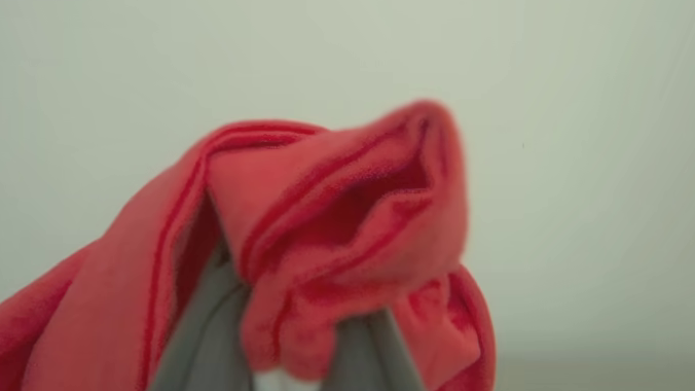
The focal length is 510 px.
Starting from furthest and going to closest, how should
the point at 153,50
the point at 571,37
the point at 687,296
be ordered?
the point at 687,296, the point at 571,37, the point at 153,50

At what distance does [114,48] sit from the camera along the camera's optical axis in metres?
0.668

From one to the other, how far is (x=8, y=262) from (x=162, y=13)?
17.66 inches

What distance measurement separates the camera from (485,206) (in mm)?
847

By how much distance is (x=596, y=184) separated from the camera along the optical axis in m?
0.878

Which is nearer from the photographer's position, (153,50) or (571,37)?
(153,50)

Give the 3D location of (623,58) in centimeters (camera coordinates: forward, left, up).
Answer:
(82.2, -39.8, 20.1)

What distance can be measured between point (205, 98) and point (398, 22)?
0.290 metres

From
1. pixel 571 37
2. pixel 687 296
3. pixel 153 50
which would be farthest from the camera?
pixel 687 296

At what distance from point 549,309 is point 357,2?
60.4cm

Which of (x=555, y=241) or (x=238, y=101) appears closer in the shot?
(x=238, y=101)

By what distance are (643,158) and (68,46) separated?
0.883 m

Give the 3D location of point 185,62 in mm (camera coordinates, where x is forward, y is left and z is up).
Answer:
(692, 226, 188)

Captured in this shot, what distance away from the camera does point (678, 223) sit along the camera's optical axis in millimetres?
936

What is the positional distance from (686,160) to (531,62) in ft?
1.064

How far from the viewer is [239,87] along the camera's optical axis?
718mm

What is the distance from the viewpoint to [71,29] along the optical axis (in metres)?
0.649

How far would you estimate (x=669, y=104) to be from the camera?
864mm

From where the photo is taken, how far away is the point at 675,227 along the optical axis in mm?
937

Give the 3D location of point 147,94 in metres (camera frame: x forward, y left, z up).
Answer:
(0.693, 0.283, 0.146)

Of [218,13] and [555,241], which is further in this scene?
[555,241]

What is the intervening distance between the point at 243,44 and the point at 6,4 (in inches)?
12.70

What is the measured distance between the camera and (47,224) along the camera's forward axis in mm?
713
